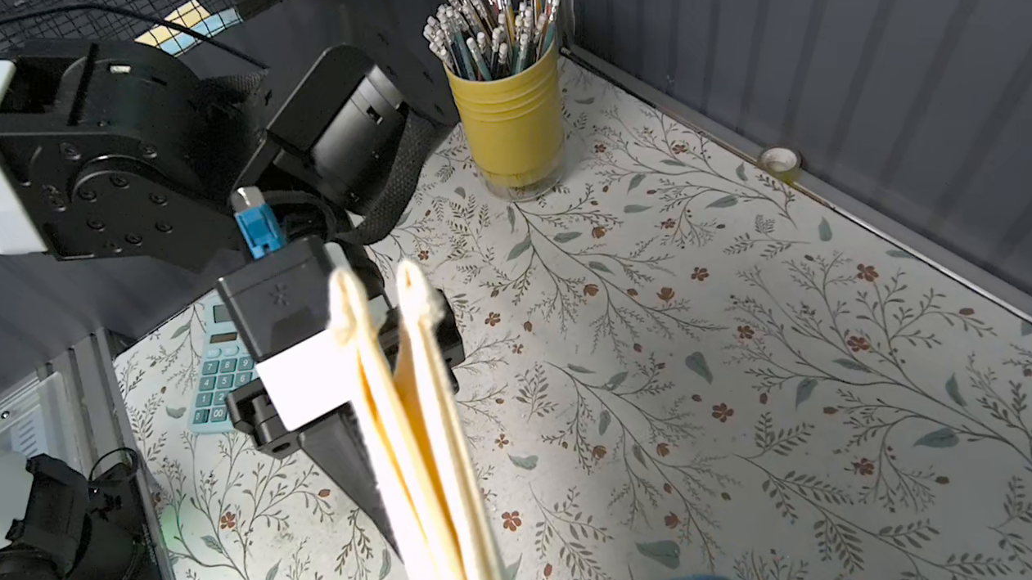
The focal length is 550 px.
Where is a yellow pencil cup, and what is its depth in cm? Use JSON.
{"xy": [509, 109], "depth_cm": 54.1}
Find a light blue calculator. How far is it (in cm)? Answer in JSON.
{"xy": [225, 357], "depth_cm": 59.5}
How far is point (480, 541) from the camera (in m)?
0.08
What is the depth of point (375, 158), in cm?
23.4
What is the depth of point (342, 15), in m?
0.64
